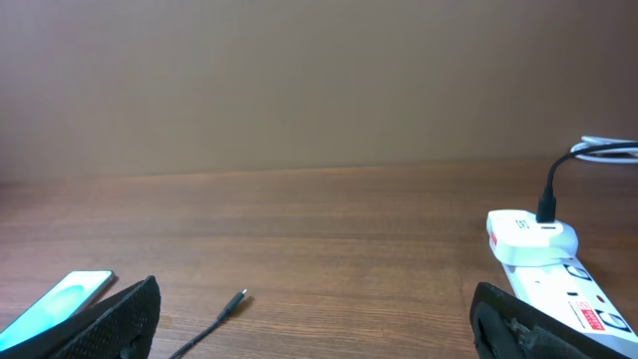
A crop window is centered on the phone. To re-center it on the white adapter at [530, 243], which way should it slide, right or left?
right
Would a robot that believes the white adapter is further right than the phone in this view be mistaken?
no
